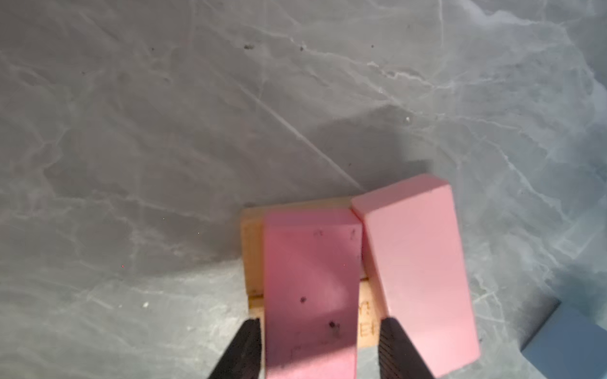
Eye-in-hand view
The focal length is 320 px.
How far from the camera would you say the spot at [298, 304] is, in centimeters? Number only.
9.9

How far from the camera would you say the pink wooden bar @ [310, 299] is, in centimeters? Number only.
9.9

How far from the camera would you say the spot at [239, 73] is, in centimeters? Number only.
10.9

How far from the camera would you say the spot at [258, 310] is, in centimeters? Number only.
11.4

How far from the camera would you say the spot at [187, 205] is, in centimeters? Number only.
11.7

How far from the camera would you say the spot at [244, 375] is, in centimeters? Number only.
8.1

